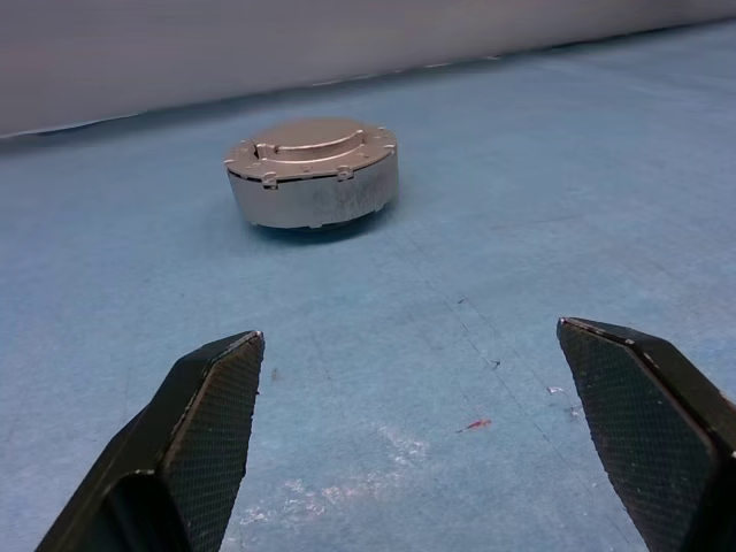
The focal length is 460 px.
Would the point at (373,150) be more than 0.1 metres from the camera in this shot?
yes
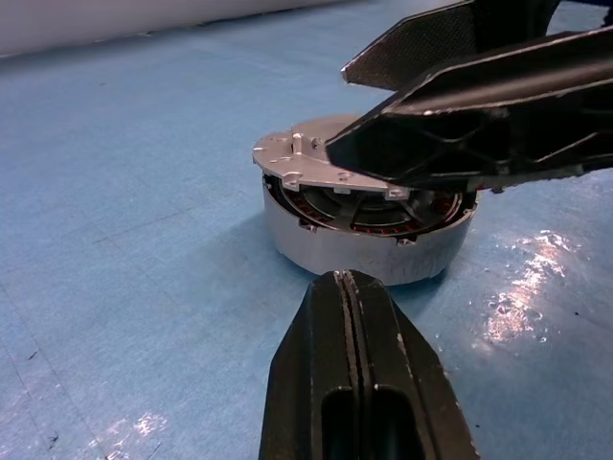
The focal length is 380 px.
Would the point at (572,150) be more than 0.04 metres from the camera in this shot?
yes
